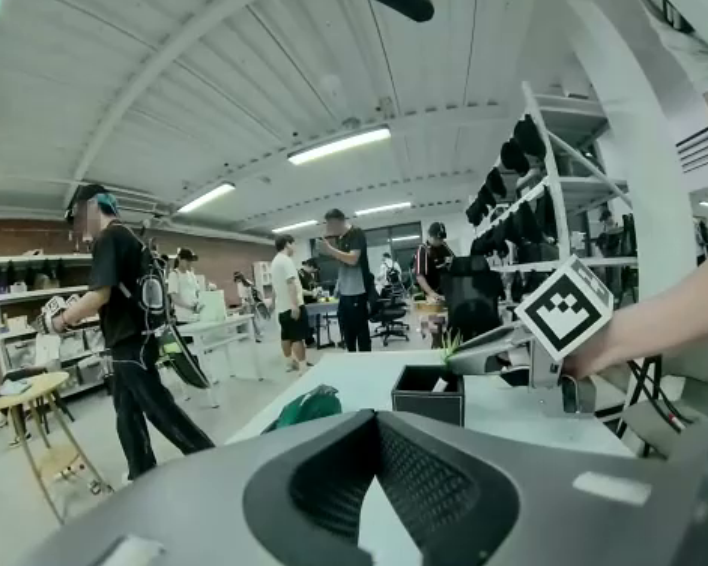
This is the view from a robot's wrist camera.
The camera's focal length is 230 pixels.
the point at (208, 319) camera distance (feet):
7.2
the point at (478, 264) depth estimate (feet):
5.8
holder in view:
Y.
